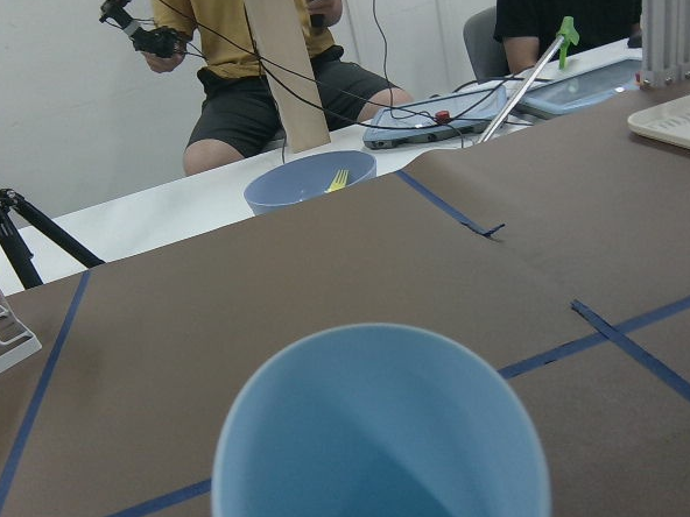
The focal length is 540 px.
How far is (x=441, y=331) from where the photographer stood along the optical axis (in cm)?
38.7

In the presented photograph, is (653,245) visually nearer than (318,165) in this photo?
Yes

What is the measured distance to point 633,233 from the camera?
44.0 centimetres

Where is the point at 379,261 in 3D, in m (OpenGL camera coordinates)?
(0.032, -0.003, -0.499)

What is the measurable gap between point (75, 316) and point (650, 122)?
663mm

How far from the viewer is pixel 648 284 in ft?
1.239

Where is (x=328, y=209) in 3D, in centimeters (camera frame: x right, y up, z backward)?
(-2.0, 5.8, -63.7)

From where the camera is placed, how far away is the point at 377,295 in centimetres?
44.8

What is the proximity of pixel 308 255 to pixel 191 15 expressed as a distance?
1281 mm

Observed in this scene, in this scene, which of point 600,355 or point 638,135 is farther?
point 638,135

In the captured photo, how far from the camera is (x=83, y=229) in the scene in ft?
3.648

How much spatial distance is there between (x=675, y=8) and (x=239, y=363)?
2.243 feet

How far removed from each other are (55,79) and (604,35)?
1.988 metres

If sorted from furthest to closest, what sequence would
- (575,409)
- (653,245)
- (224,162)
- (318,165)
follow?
(224,162) → (318,165) → (653,245) → (575,409)

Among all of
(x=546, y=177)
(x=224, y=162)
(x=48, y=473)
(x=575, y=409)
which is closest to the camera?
(x=575, y=409)

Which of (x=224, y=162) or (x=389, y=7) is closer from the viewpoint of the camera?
(x=224, y=162)

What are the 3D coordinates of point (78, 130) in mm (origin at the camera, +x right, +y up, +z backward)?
(-1110, 532, -2251)

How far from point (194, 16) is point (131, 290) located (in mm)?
1230

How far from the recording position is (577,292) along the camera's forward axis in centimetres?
38.9

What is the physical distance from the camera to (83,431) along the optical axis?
382 mm

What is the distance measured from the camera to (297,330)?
1.414ft

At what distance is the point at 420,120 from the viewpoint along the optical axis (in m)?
1.124

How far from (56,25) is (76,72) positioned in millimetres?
182
